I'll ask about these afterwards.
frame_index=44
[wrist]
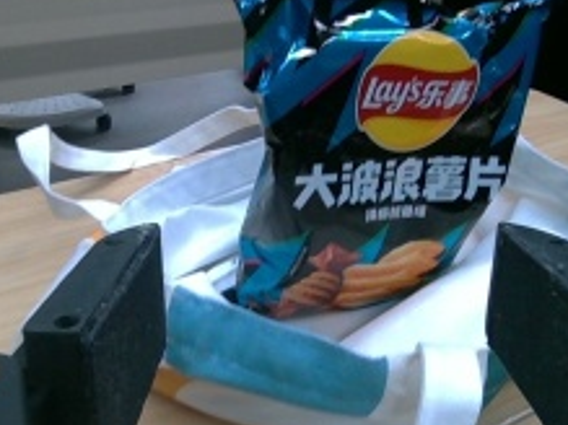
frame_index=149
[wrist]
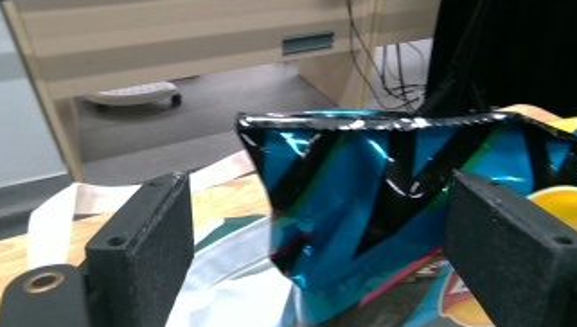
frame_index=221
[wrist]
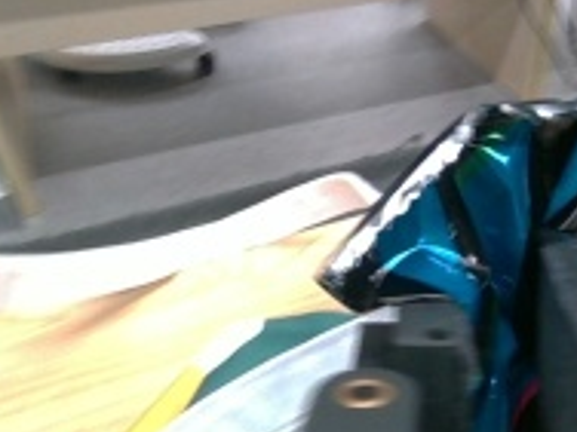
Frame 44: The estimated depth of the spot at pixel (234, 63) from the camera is 158.6cm.
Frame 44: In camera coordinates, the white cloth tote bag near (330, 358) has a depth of 21.8cm.
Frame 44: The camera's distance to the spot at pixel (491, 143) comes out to 28.9cm.
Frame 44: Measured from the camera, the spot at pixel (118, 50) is 141.9cm away.
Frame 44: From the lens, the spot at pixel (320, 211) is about 27.7cm away.
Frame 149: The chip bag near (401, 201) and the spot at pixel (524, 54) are 155.2cm apart.
